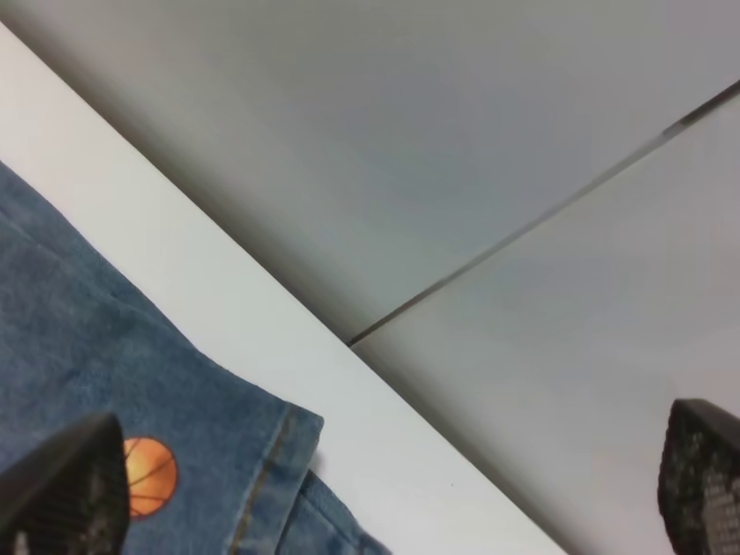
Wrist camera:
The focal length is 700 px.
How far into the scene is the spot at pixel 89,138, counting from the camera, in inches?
Its depth is about 11.9 inches.

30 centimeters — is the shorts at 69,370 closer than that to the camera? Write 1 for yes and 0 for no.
1

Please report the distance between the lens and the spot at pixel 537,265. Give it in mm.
I'd say 258 millimeters.

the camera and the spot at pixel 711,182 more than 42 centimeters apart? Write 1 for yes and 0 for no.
0

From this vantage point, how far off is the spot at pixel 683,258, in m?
0.225 meters, roughly.

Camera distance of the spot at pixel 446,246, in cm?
Estimated at 27.5 centimeters.

